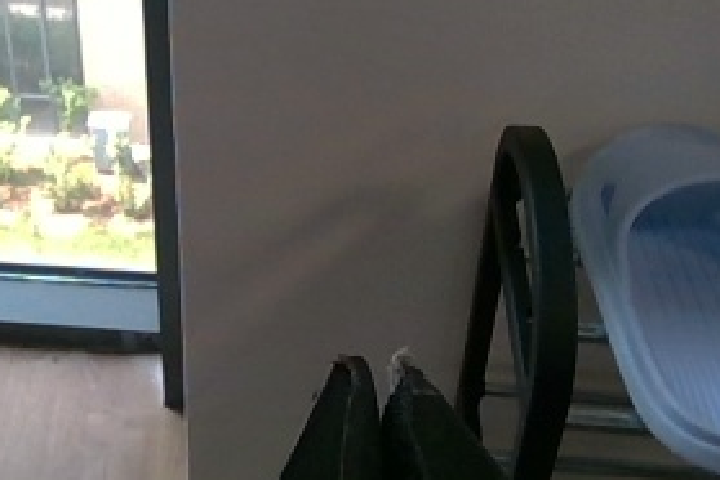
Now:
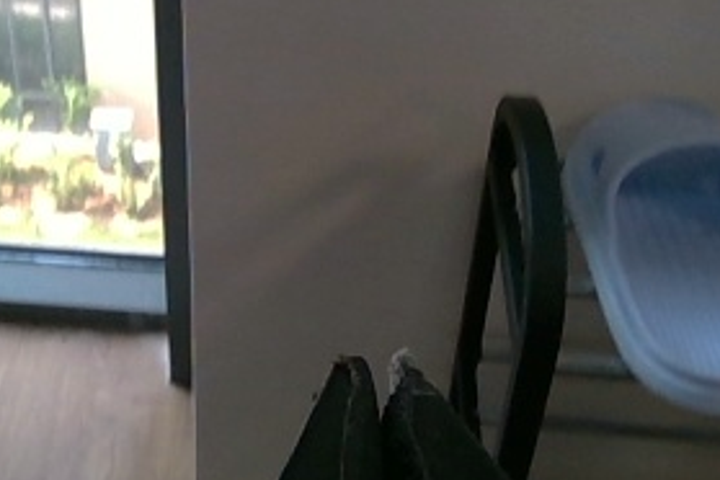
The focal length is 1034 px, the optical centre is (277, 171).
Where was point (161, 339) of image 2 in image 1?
[154, 360]
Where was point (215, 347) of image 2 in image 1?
[208, 374]
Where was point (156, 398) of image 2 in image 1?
[149, 422]
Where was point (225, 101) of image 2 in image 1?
[217, 130]
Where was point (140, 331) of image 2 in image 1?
[133, 352]
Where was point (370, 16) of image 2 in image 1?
[367, 42]
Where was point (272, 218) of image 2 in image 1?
[266, 249]
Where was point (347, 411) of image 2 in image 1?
on the gripper
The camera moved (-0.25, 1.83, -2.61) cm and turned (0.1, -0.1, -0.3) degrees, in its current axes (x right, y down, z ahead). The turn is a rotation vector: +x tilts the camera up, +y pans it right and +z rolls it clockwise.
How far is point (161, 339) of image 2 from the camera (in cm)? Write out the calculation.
Match in image 1: (154, 360)
Lens distortion: small
Without the rotation = (154, 360) rotated by (-0.1, 0.1, 0.3) degrees = (155, 361)
Disparity in y = 361 - 339 = 22 px
Pixels from centre = 361 - 171 = 190 px
Depth = (focal length * move down - pixels from centre * move ahead) / disparity = (1034 * 1.83 - 190 * (-2.61)) / 22 = (1892.22 - (-495.9)) / 22 = 2388.12 / 22 = 108.6 cm
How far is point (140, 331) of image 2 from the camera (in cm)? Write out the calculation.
Match in image 1: (133, 352)
Lens distortion: small
Without the rotation = (133, 352) rotated by (-0.1, 0.1, 0.3) degrees = (134, 353)
Disparity in y = 353 - 331 = 22 px
Pixels from centre = 353 - 171 = 182 px
Depth = (focal length * move down - pixels from centre * move ahead) / disparity = (1034 * 1.83 - 182 * (-2.61)) / 22 = (1892.22 - (-475.02)) / 22 = 2367.24 / 22 = 107.6 cm
